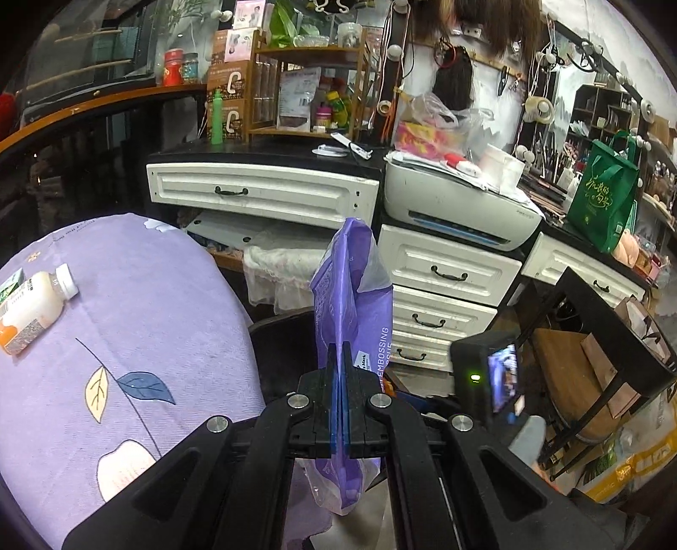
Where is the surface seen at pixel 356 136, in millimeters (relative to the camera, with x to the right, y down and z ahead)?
(51, -447, 698)

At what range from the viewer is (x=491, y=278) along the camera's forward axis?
651mm

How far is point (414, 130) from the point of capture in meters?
0.544

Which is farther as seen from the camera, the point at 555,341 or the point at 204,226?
the point at 204,226

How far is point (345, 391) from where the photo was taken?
91mm

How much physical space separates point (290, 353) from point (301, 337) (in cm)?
4.6

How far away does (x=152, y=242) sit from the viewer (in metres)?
0.284

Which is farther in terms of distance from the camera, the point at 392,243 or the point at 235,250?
the point at 235,250

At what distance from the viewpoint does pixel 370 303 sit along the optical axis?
173 mm

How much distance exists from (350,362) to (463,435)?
0.187ft

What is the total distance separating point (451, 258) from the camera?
64.6cm

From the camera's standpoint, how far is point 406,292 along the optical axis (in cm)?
73.1

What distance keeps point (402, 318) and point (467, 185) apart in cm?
45.2

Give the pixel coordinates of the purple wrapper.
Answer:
[353,305]

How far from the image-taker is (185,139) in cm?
98.5

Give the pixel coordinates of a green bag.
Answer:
(603,203)

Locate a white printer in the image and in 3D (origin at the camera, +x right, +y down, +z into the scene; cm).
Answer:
(457, 207), at (26.6, -17.1, 52.5)

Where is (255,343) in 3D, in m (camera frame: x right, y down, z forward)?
(-0.145, 0.103, 0.424)

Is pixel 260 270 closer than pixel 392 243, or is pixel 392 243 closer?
pixel 392 243

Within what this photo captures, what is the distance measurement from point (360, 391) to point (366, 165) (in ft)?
1.886
